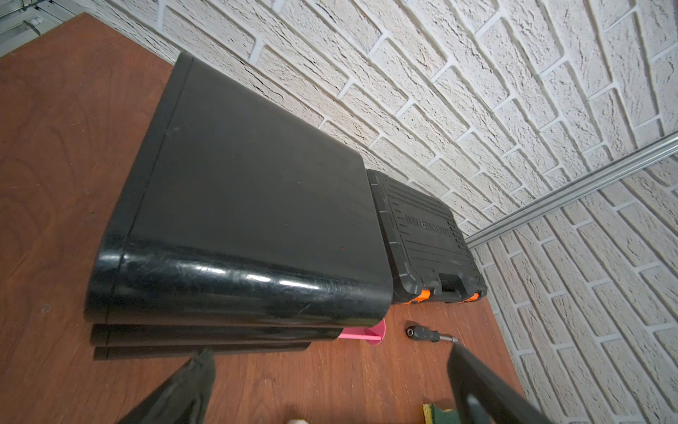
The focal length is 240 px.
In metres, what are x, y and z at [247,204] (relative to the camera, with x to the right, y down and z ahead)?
(-0.058, -0.009, 0.159)

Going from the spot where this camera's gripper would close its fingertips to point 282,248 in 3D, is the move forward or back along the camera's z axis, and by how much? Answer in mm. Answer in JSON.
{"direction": "forward", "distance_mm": 64}

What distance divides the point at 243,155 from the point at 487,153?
653mm

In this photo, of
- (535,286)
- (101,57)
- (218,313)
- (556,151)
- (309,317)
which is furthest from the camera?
(535,286)

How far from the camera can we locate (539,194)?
29.36 inches

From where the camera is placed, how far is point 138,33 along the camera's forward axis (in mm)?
402

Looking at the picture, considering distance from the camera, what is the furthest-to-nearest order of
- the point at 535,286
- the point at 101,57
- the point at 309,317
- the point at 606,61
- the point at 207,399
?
the point at 535,286 > the point at 606,61 > the point at 101,57 > the point at 309,317 > the point at 207,399

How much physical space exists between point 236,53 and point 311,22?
0.477 feet

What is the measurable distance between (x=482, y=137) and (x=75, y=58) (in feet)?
2.484

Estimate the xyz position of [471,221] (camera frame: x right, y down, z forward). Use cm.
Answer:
(48.6, 1.1, 84.0)

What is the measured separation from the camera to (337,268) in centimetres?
18.2

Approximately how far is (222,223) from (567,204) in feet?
3.159

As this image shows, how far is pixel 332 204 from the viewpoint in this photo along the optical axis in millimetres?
214

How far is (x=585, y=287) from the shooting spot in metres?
0.631

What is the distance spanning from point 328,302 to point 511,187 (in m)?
0.781

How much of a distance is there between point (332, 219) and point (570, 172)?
0.833 meters

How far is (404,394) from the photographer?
0.389 metres

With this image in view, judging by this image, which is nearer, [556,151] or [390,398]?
[390,398]

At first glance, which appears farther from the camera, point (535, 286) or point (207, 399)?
point (535, 286)

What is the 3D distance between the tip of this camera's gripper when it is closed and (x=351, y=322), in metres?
0.104

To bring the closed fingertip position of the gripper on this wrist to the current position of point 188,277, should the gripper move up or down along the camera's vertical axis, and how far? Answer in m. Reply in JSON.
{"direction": "up", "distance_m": 0.022}

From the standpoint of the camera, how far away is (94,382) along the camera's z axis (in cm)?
19.8

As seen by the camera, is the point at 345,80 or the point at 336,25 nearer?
the point at 336,25

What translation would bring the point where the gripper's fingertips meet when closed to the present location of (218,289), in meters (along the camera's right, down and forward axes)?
(-0.064, -0.014, 0.037)

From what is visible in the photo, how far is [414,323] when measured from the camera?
486mm

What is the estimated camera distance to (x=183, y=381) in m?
0.075

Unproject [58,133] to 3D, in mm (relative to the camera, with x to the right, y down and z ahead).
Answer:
(-308, -89, 265)
